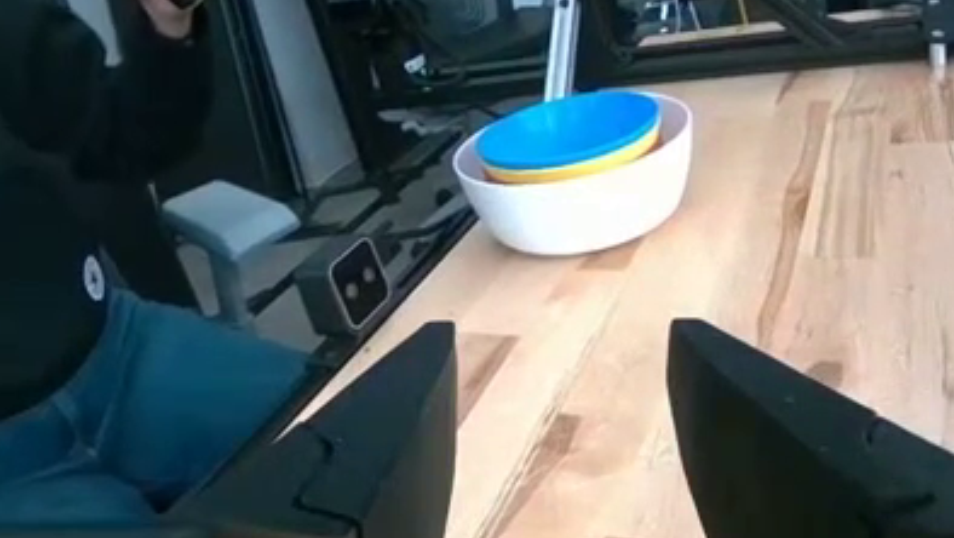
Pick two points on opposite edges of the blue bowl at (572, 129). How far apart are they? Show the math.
Real size ≈ 12.1 cm
Edges: (478, 153), (656, 108)
Size in the image = √((656 - 478)² + (153 - 108)²) = 184 px
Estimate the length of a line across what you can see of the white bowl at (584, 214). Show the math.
Real size ≈ 14.3 cm
Edges: (473, 207), (692, 155)
Size in the image = √((692 - 473)² + (207 - 155)²) = 225 px
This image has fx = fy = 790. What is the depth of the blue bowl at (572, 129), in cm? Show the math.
Distance from the camera = focal length × real size / size in the image = 790 × 12.1 / 184 = 52.0 cm
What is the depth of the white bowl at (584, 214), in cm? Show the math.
Distance from the camera = focal length × real size / size in the image = 790 × 14.3 / 225 = 50.2 cm
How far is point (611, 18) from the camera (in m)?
0.824
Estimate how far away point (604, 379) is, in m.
0.383
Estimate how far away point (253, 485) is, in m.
0.062
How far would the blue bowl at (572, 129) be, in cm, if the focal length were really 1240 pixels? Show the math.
Distance from the camera = focal length × real size / size in the image = 1240 × 12.1 / 184 = 81.5 cm
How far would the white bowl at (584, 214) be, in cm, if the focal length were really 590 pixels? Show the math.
Distance from the camera = focal length × real size / size in the image = 590 × 14.3 / 225 = 37.5 cm
